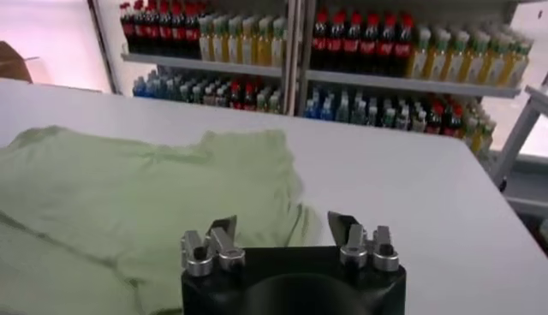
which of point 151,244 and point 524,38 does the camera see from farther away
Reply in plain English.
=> Of point 151,244 and point 524,38, the more distant from the viewpoint is point 524,38.
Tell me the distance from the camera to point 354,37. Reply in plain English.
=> By my estimate, point 354,37 is 1206 millimeters from the camera.
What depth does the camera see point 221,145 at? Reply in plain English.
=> Measured from the camera, point 221,145 is 555 millimeters away.
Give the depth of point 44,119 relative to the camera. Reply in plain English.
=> Along the camera's viewing axis, point 44,119 is 635 millimeters out.
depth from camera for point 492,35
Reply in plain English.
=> From where the picture was taken, point 492,35 is about 1143 millimeters away.
